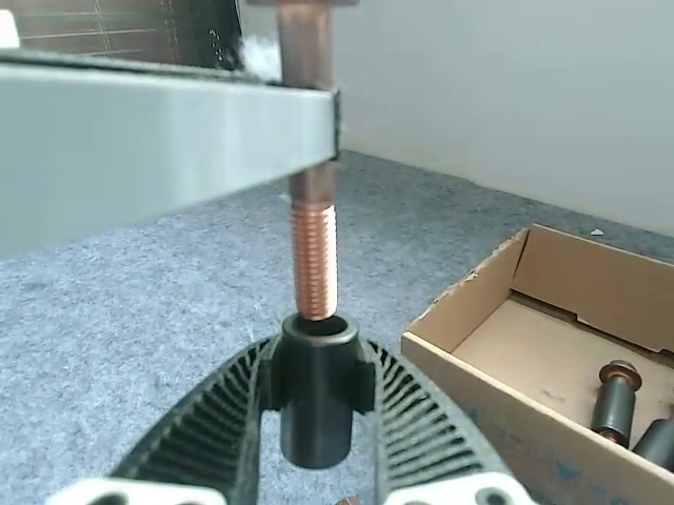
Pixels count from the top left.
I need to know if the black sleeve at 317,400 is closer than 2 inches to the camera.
no
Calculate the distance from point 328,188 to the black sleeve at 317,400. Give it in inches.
1.9 inches
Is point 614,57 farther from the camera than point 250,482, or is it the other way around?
point 614,57
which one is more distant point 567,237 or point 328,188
point 567,237
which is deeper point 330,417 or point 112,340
point 112,340
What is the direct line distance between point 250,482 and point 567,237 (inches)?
11.6 inches
